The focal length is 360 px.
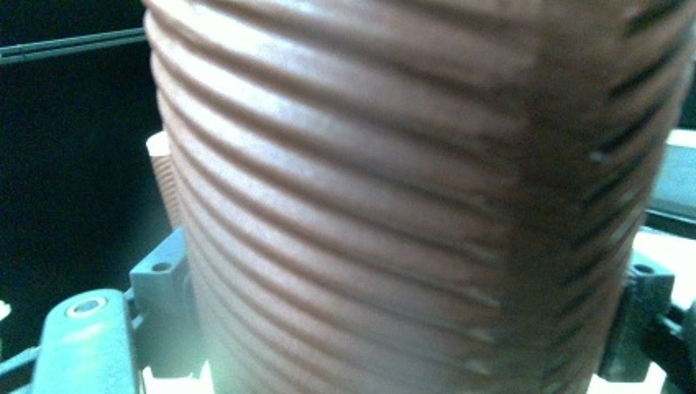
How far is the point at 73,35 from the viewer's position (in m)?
0.999

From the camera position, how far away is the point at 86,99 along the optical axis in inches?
39.50

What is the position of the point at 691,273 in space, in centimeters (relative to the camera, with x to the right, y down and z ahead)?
(35.3, 7.7, 36.3)

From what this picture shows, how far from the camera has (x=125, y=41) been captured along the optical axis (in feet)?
3.577

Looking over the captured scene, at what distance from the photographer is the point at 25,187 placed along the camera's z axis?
890 millimetres

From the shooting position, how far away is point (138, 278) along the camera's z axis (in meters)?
0.068

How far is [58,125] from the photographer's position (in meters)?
0.948

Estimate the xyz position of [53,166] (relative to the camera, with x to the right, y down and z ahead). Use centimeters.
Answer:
(-77.6, -8.3, 93.5)

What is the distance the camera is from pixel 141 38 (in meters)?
1.133

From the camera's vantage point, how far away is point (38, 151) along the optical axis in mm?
915

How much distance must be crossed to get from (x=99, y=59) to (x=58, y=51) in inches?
3.77

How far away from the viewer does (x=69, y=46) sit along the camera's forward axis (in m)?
0.982

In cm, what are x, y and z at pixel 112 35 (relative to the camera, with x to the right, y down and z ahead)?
(-71.3, -49.6, 107.6)
